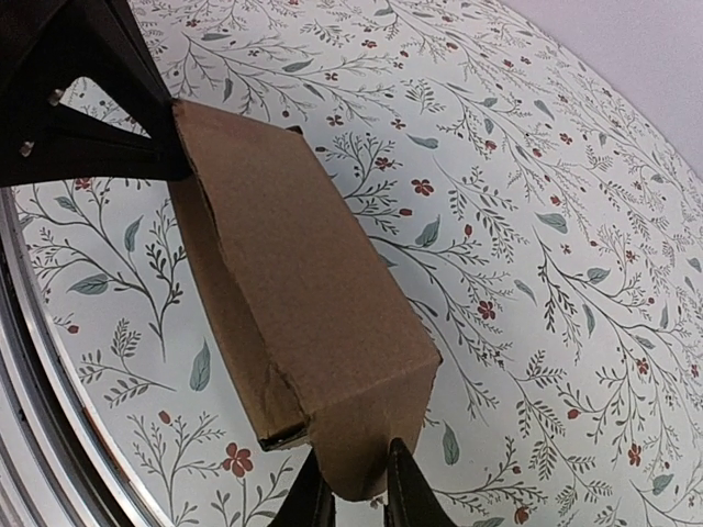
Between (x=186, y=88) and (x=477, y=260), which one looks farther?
(x=186, y=88)

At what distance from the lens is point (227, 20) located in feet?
1.165

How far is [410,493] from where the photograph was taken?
0.067m

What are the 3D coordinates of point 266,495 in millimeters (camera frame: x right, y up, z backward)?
(-48, -130, -177)

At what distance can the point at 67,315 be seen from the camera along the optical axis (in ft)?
0.651

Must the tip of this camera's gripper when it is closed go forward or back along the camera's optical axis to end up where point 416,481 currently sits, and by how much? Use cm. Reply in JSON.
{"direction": "back", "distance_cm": 2.3}

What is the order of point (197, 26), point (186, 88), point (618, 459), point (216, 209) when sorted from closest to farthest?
point (216, 209)
point (618, 459)
point (186, 88)
point (197, 26)

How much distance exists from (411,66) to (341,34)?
0.291ft

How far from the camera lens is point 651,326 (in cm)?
26.1

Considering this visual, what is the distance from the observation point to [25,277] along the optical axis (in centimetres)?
20.2

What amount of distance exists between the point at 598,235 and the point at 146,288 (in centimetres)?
36.8

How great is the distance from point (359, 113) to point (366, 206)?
98 mm

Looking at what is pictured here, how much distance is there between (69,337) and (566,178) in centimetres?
43.0

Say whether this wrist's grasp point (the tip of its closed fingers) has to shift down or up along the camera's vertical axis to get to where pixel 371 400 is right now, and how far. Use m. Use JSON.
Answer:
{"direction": "up", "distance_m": 0.020}

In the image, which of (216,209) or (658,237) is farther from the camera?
(658,237)

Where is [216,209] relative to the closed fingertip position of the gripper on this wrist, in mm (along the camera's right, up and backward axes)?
(-35, 66, 4)

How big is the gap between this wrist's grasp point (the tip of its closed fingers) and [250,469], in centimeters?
12.4

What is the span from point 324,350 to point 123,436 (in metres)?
0.179

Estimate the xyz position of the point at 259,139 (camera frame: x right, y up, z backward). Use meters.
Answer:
(-0.033, 0.043, -0.126)

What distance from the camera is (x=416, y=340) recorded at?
10.5 cm

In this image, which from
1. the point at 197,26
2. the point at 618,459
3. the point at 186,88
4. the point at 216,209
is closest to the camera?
the point at 216,209

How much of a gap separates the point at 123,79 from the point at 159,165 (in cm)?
4.2

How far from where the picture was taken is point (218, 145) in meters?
0.107

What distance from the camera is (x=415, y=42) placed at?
37.7cm

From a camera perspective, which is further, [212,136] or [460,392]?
[460,392]

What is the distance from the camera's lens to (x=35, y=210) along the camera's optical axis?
0.225 metres

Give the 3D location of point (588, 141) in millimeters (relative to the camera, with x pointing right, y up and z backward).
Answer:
(266, 136, -352)
